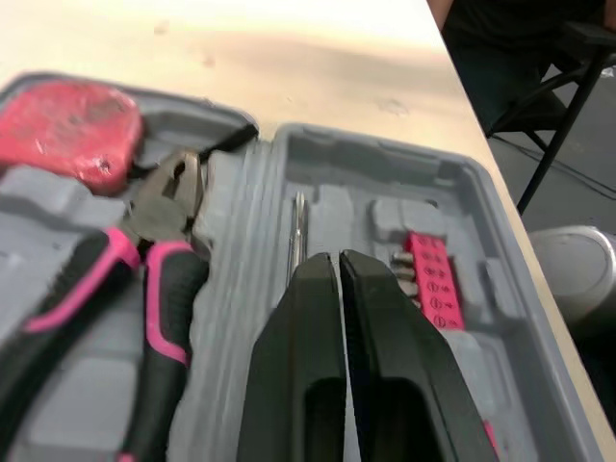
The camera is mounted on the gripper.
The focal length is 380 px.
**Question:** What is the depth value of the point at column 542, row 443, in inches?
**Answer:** 5.1

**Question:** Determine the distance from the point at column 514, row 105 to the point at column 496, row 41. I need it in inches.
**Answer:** 6.3

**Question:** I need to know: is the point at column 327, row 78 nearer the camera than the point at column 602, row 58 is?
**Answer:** yep

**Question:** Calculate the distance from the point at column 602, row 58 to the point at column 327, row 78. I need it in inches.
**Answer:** 35.2

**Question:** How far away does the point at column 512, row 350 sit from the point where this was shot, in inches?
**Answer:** 5.9

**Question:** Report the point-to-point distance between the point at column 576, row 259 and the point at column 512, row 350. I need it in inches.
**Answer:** 7.7

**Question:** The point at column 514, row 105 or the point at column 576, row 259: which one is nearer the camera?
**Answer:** point at column 576, row 259

